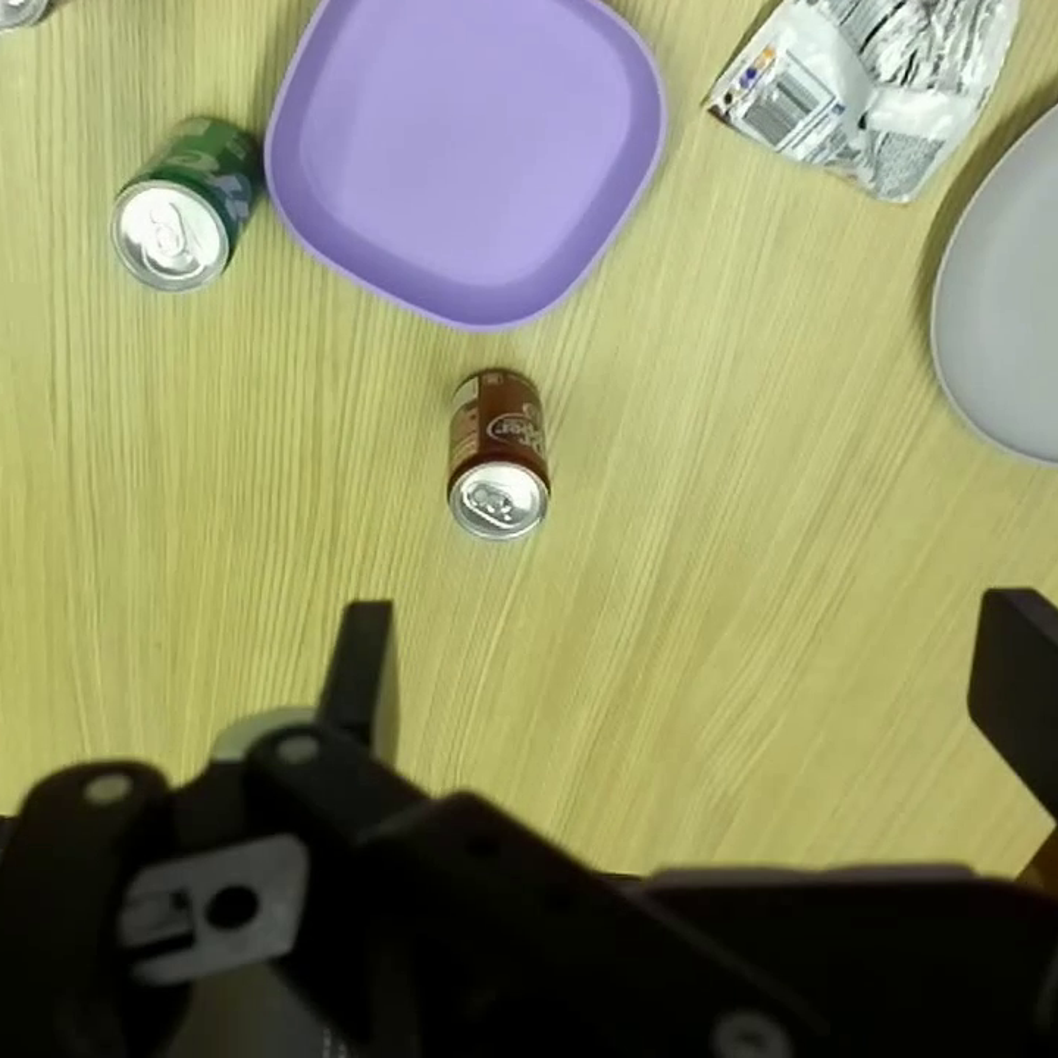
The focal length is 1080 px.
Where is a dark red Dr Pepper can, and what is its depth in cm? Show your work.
Pixel: (495, 443)
Edge pixels: (448, 454), (545, 454)
Size in pixels = 545 - 448 = 97 px
True size ≈ 5.3 cm
Distance = focal length × true size / size in pixels = 1080 × 5.3 / 97 = 59.0 cm
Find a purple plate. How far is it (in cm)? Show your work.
Pixel: (468, 147)
Edge pixels: (265, 166), (657, 166)
Size in pixels = 657 - 265 = 392 px
True size ≈ 20.1 cm
Distance = focal length × true size / size in pixels = 1080 × 20.1 / 392 = 55.4 cm
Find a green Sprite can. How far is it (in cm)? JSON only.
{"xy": [182, 204], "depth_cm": 48.9}
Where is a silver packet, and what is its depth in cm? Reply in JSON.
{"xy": [863, 90], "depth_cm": 52.3}
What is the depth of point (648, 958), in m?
0.076
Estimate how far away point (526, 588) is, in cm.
75.0
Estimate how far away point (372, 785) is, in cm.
10.9
